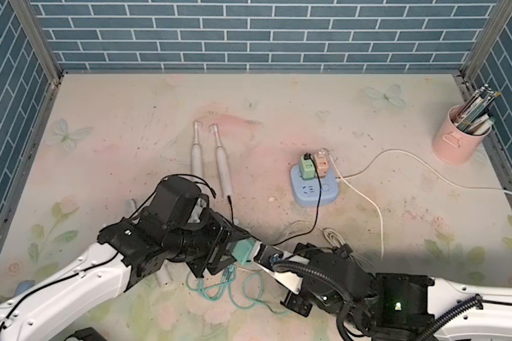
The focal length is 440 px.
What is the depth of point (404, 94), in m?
1.197
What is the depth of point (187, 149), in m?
1.066
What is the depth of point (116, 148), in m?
1.069
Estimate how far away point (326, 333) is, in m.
0.806
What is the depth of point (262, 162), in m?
1.051
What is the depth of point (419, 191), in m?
1.003
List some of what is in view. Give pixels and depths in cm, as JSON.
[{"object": "green plug adapter", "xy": [307, 171], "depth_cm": 94.9}, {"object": "pink plug adapter", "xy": [322, 156], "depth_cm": 96.1}, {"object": "blue power strip cube", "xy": [305, 191], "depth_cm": 96.6}, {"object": "pink pen holder cup", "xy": [462, 129], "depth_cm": 100.2}]
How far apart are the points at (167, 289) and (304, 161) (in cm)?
38.6
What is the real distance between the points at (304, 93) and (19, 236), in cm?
76.8
